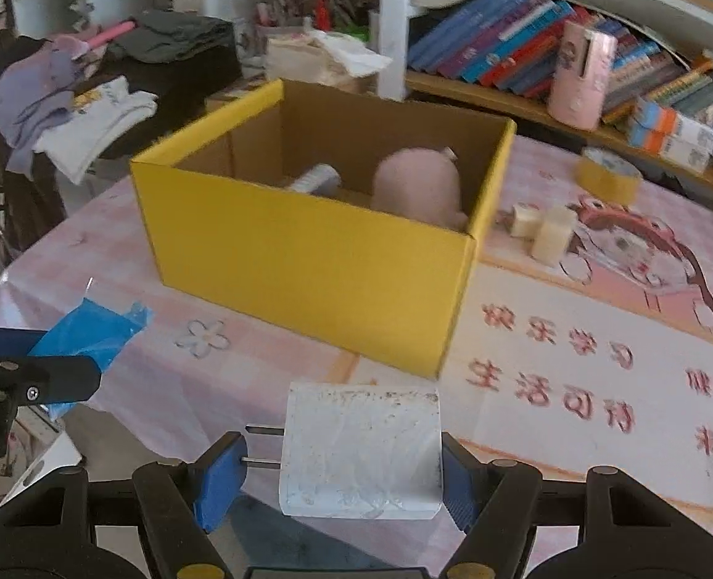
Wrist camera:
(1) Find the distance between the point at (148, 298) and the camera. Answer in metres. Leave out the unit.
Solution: 0.352
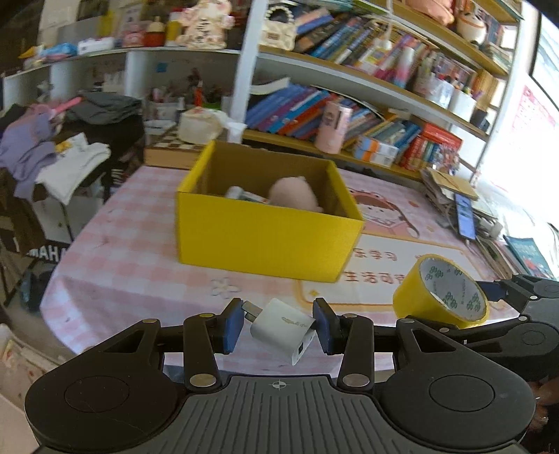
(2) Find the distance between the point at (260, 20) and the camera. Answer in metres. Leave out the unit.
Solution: 0.525
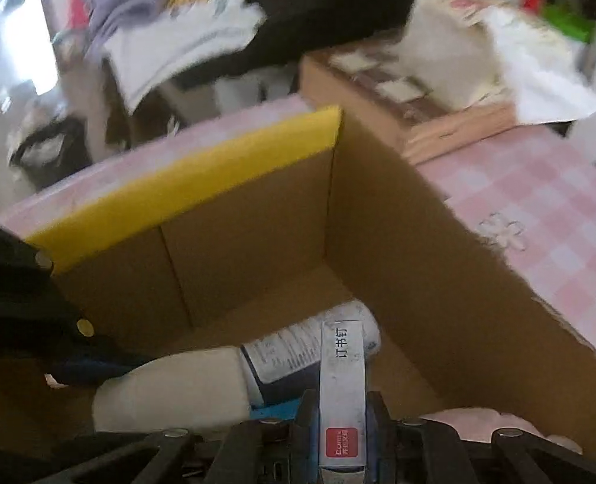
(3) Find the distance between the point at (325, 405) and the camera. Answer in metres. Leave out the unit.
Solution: 0.125
